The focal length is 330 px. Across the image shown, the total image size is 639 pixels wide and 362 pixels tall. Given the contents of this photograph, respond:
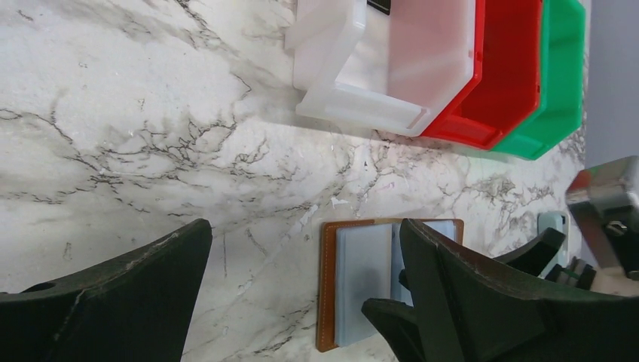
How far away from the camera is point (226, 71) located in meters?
0.212

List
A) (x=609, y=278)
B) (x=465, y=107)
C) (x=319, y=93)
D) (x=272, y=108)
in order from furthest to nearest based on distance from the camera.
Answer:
(x=465, y=107), (x=272, y=108), (x=319, y=93), (x=609, y=278)

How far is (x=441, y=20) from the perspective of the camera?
0.256m

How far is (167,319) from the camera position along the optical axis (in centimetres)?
10.5

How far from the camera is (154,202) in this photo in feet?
0.620

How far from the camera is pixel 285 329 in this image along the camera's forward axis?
0.242m

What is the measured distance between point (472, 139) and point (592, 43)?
1.900 feet

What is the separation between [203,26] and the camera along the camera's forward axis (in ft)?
0.665

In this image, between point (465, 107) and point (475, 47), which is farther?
point (465, 107)

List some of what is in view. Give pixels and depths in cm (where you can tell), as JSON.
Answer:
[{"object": "small pale block", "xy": [554, 222]}, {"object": "holder", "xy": [362, 275], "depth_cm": 27.1}]

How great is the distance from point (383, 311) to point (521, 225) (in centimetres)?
35.1

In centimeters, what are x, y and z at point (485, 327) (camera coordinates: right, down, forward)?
(3.8, 3.3, 7.6)

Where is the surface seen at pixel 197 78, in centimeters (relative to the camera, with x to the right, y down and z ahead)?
(-7.8, -6.6, 20.1)

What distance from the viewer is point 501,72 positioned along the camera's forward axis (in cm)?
33.5

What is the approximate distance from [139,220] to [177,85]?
0.270 ft

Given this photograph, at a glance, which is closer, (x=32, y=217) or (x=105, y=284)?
(x=105, y=284)

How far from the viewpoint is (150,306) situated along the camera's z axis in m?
0.094

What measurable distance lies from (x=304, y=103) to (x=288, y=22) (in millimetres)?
74
